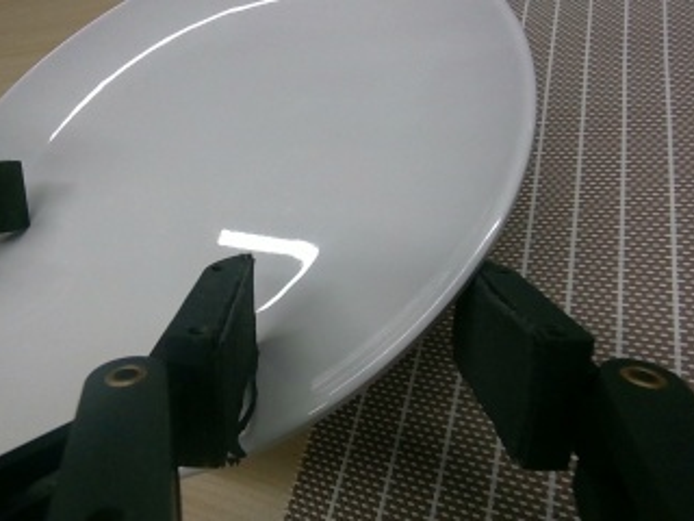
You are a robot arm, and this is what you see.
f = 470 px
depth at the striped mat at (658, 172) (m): 0.155
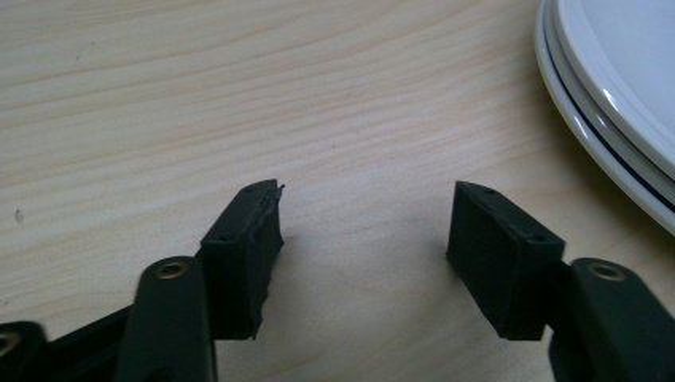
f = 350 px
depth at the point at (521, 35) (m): 0.164
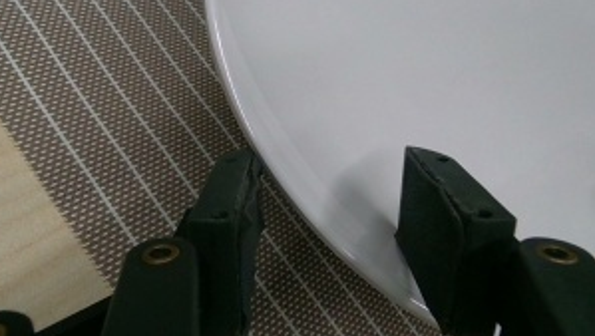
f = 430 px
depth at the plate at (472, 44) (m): 0.162
